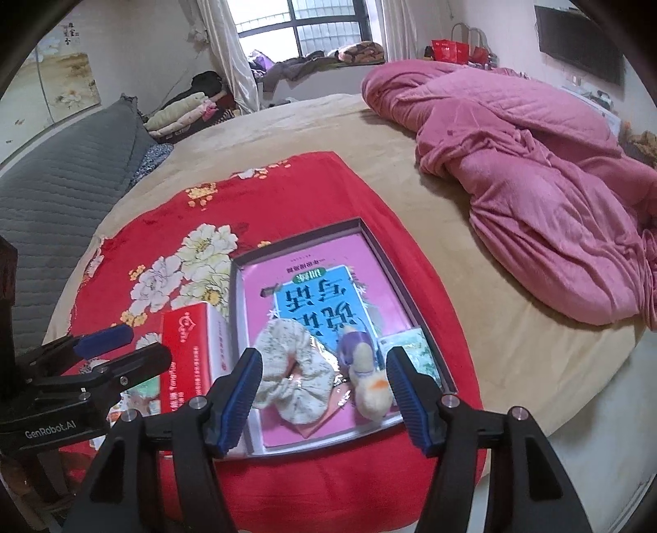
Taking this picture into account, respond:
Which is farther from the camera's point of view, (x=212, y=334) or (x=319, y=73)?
(x=319, y=73)

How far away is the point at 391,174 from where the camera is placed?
55.3 centimetres

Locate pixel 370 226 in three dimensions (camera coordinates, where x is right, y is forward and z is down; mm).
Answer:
(76, 423, -104)

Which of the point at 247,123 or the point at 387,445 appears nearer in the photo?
the point at 387,445

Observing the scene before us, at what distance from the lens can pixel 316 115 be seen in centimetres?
102.9

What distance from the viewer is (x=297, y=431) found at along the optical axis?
241 mm

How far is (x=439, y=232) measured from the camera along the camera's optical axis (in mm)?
403

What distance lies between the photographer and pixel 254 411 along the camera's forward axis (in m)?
0.263

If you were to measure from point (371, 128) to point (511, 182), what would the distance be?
679mm

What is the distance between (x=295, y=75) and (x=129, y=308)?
2756 mm

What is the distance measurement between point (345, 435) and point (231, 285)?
26.2cm

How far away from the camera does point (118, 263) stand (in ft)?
1.723

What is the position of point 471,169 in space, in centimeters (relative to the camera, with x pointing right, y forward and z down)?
(25.3, 35.1, -20.5)

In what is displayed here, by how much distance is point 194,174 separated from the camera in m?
0.798

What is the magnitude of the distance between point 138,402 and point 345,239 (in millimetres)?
407

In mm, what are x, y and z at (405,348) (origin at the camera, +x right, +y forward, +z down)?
(84, 253, 66)

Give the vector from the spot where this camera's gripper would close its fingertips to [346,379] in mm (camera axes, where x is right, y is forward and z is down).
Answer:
(21, 134, 66)

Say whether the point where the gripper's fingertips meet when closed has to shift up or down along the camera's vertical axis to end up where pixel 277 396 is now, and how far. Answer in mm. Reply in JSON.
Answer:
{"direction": "down", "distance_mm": 67}

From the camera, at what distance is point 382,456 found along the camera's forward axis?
0.210 m

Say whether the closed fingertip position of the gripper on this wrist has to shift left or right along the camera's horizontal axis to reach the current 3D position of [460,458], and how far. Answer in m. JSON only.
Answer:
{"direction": "right", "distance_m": 0.036}

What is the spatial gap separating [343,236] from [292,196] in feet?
0.641

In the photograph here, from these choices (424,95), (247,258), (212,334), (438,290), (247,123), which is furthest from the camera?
(247,123)

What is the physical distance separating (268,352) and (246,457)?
0.438 feet

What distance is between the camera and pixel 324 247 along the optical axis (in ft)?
1.337

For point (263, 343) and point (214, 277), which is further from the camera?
point (214, 277)

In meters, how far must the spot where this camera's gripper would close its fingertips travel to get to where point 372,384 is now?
0.102

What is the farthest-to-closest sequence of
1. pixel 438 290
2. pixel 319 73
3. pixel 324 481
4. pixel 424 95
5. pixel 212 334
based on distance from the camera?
pixel 319 73
pixel 424 95
pixel 438 290
pixel 212 334
pixel 324 481
